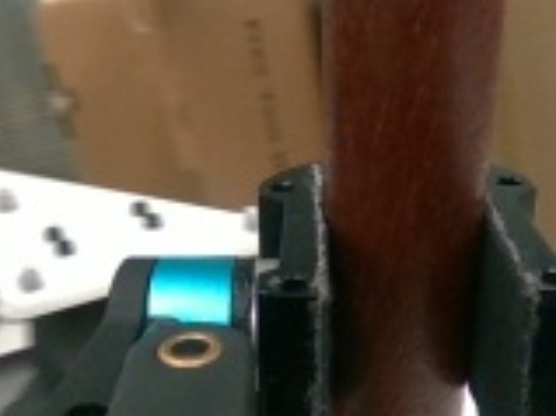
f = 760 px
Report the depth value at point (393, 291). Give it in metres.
0.089 m

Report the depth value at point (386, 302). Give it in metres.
0.089 m

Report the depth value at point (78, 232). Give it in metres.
0.178 m

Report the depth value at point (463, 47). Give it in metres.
0.077 m

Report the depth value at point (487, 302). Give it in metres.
0.088 m

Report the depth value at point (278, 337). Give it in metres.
0.078 m

